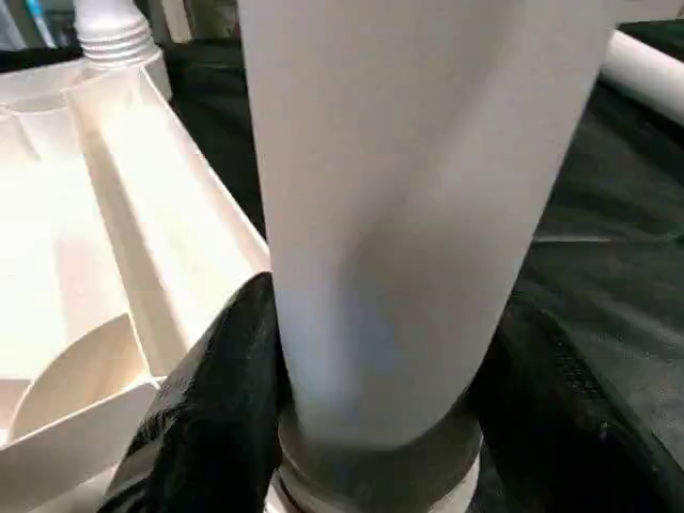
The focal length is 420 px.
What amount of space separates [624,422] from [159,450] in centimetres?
6.4

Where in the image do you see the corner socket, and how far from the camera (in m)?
[374,470], 0.079 m

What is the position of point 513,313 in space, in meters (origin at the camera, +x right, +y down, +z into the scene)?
(0.033, 0.010, 0.080)

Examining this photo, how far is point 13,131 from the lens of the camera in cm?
23.1

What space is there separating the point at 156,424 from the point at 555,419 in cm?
5.9

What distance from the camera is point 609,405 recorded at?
62 mm

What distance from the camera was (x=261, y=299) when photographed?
8.0cm

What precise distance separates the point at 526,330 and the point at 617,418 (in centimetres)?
2.0

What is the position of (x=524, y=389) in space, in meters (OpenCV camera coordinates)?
(0.031, 0.022, 0.071)

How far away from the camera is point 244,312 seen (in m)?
0.076

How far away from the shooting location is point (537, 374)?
0.226 ft

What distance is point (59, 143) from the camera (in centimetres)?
23.6

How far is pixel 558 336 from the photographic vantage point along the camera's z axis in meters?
0.075

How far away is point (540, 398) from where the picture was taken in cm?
6.8
